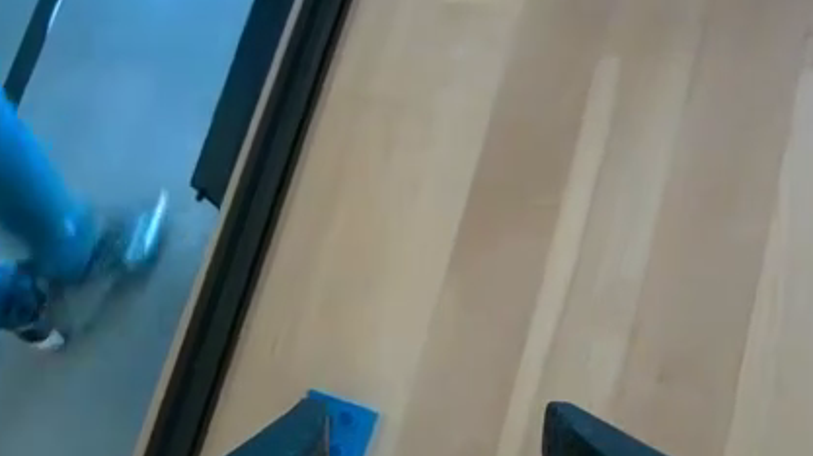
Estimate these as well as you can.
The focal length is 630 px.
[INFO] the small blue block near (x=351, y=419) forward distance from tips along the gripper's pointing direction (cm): 18
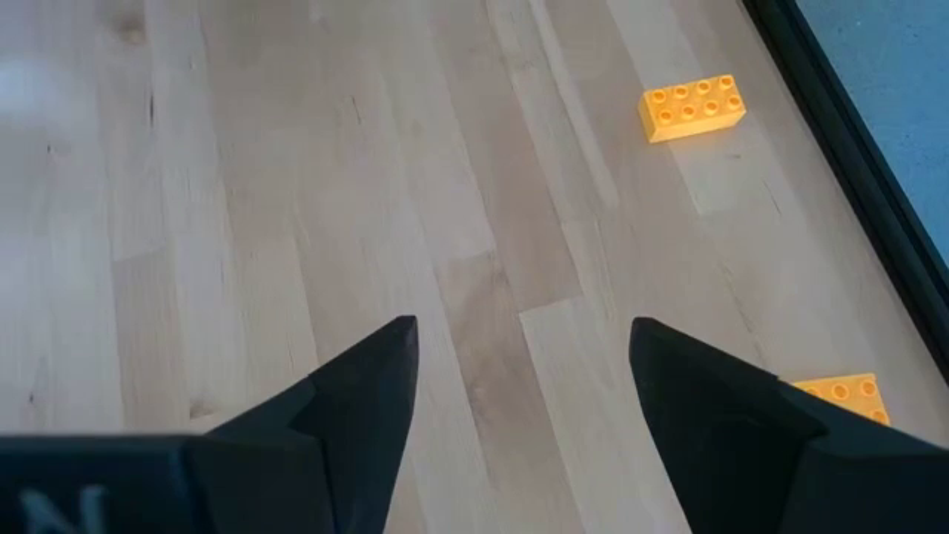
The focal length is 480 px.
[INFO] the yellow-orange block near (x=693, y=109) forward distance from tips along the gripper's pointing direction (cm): 26
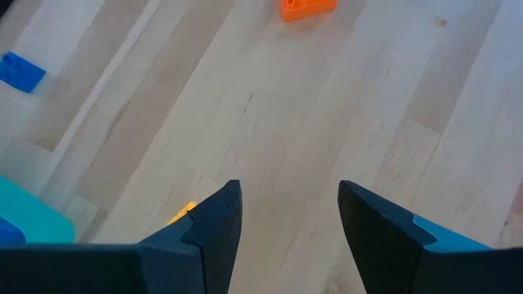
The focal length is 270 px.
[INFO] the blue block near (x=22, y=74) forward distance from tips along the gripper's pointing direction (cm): 20
